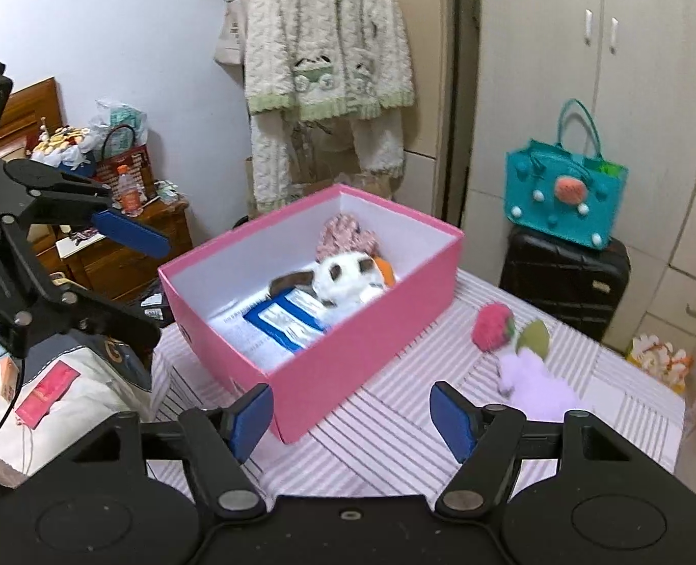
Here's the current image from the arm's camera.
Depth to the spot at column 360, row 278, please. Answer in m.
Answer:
About 0.430 m.
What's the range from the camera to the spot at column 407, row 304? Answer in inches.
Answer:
About 15.0 in.
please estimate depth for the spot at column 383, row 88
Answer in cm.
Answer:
About 110.1 cm.
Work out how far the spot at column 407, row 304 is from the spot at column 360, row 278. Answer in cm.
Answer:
About 7.2 cm.
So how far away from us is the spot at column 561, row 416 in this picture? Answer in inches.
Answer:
About 12.2 in.
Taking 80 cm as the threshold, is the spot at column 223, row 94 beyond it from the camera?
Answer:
Yes.
